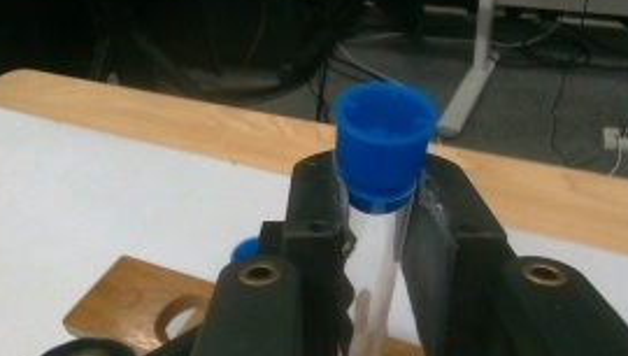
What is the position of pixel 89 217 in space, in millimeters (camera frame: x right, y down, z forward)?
(-160, 28, 364)

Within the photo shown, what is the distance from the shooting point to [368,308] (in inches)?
3.55

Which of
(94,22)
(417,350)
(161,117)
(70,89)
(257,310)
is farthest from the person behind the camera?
(94,22)

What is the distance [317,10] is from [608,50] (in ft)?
3.359

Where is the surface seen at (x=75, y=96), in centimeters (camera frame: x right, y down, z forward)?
(-26.0, -8.9, 55.3)

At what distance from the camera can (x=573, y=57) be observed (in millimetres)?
1713

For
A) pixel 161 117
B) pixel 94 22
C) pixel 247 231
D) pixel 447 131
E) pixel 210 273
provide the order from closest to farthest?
pixel 210 273 < pixel 247 231 < pixel 161 117 < pixel 447 131 < pixel 94 22

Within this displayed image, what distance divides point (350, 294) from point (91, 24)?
5.507ft

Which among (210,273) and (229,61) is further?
(229,61)

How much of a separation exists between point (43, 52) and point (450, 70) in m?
1.267

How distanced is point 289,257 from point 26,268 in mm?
318

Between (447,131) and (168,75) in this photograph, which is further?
(168,75)

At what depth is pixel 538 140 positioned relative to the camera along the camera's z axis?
4.569 ft

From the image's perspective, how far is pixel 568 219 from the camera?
1.114 feet

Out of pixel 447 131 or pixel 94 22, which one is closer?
pixel 447 131

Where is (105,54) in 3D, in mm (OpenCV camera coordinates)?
(-626, -371, 1522)

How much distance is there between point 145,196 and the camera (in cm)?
37.5

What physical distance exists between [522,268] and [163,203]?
1.071 ft

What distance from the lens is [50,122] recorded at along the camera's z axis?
475 mm

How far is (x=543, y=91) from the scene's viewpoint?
1567 millimetres

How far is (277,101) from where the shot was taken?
169.9 cm

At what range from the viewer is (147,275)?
20.0 cm

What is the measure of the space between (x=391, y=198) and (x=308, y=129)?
1.270 ft
